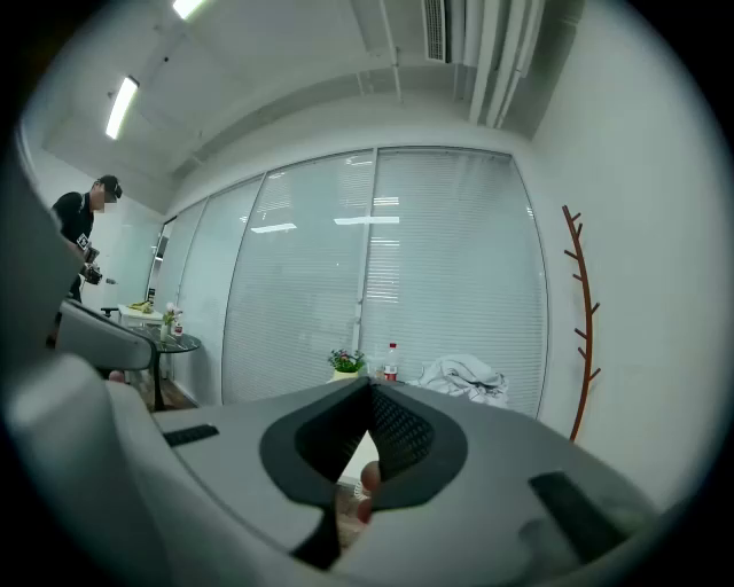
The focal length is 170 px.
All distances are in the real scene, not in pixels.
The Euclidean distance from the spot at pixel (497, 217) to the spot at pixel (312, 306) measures 125.6 cm.
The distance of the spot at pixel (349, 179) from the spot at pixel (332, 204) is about 23.9 cm.
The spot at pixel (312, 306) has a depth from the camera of 99.6 cm.
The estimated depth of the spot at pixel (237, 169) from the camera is 152.8 cm.
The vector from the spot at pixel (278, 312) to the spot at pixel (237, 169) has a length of 194.3 cm.
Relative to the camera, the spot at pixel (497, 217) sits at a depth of 86.9 cm.
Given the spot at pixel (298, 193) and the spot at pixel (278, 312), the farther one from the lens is the spot at pixel (298, 193).
